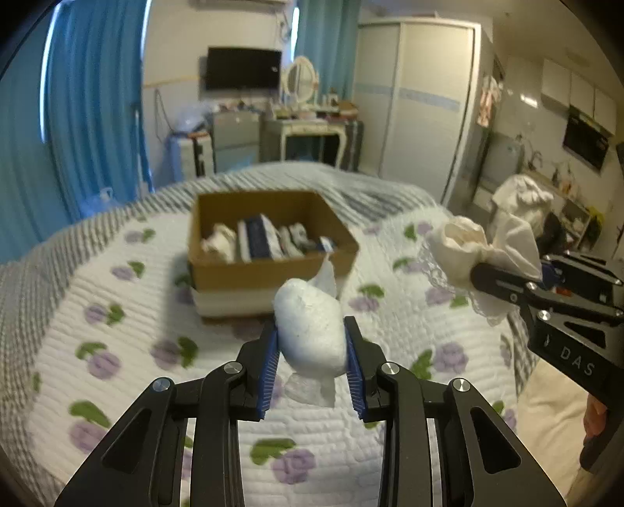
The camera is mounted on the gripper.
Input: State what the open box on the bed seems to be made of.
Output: Brown cardboard.
Input: does point 395,186 sit further than 34 centimetres away from the lens
(yes/no)
Output: yes
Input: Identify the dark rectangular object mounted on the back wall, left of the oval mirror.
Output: It is a flat-screen television or monitor.
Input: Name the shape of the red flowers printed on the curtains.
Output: The curtains are plain blue, without red flowers.
Input: Which of the white quilt located at 129,312 and the pale wardrobe located at 419,105 is at the front, depth-wise?
Output: white quilt
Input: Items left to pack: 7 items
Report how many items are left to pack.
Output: There are 7 items left to pack.
Input: How far do you reckon the pale wardrobe located at 419,105 is from the white cotton-like wad located at 310,332, in cm? Just the number.
Output: 246.3
